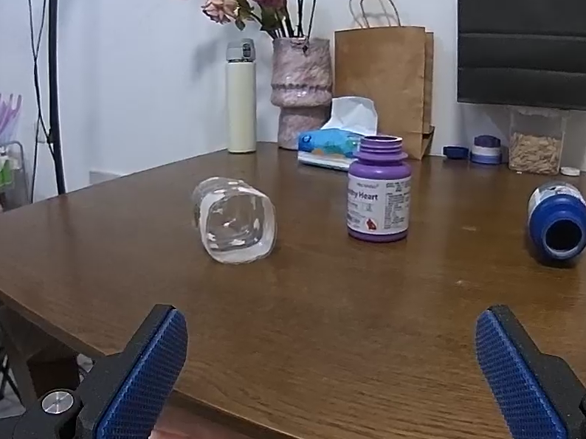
From the image, the width of the purple bottle at (377,179) is estimated at 60mm.
The blue bottle at (558,215) and the purple bottle at (377,179) sit about 174mm from each other.
The maximum extent of the purple bottle at (377,179) is roughly 105mm.
Comparing how far the blue bottle at (558,215) and the purple bottle at (377,179) are from the camera, the farther is the purple bottle.
